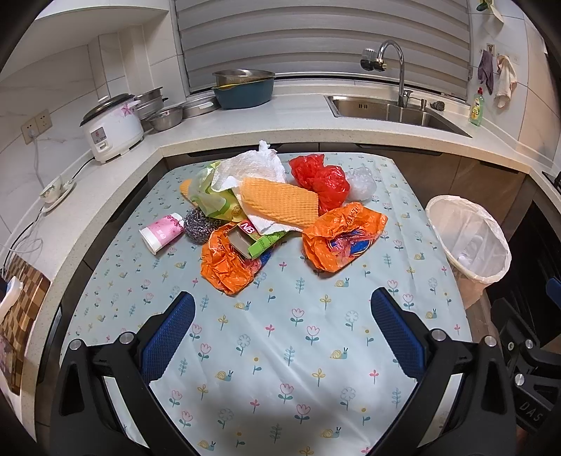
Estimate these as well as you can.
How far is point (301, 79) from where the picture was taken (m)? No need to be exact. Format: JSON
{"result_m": 0.91}

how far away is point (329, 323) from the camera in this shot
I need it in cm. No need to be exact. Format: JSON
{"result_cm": 24}

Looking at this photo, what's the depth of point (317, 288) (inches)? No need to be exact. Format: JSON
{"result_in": 11}

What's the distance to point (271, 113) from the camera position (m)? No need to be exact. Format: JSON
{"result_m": 0.67}

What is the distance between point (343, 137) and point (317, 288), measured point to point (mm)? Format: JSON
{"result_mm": 433}

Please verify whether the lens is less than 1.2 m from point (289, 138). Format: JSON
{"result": true}

